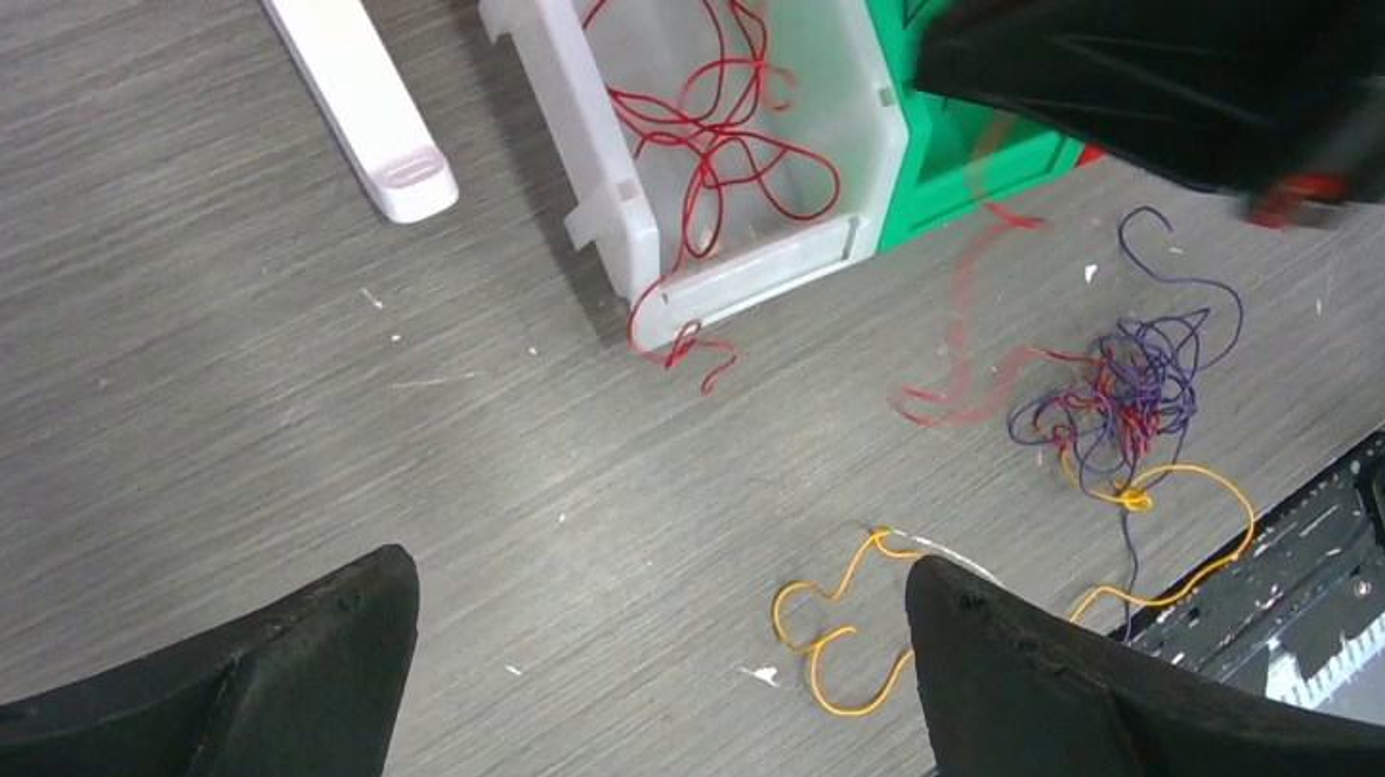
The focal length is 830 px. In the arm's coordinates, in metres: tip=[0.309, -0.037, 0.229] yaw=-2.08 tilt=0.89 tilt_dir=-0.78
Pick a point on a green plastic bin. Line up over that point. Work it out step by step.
Green plastic bin: at (1034, 157)
Spot straight below the gripper: (507, 493)
Offset right in the image ≈ 0.238 m
Offset up in the image ≈ 0.155 m
Image right, in the arm's axes = (cos(yaw), sin(yaw)) = (cos(-2.08), sin(-2.08)) = (-0.487, -0.873)
Image up, in the arm's axes = (-sin(yaw), cos(yaw)) = (0.873, -0.487)
Move = offset right × image right + offset up × image up = 0.238 × (-0.487, -0.873) + 0.155 × (0.873, -0.487) = (0.019, -0.283) m
Goal = tip + move = (0.309, -0.037) + (0.019, -0.283) = (0.328, -0.320) m
Distance to move = √(0.019² + (-0.283)²) = 0.284 m
Lined up before the move (within 0.02 m)? 0.284 ≥ 0.02, so no
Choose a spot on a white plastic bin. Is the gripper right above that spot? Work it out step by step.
White plastic bin: at (646, 42)
Spot straight below the gripper: (507, 493)
Offset right in the image ≈ 0.059 m
Offset up in the image ≈ 0.196 m
Image right, in the arm's axes = (cos(yaw), sin(yaw)) = (cos(-2.08), sin(-2.08)) = (-0.487, -0.873)
Image up, in the arm's axes = (-sin(yaw), cos(yaw)) = (0.873, -0.487)
Move = offset right × image right + offset up × image up = 0.059 × (-0.487, -0.873) + 0.196 × (0.873, -0.487) = (0.142, -0.147) m
Goal = tip + move = (0.309, -0.037) + (0.142, -0.147) = (0.451, -0.184) m
Distance to move = √(0.142² + (-0.147)²) = 0.204 m
Lined up (within 0.02 m)? 0.204 ≥ 0.02, so no
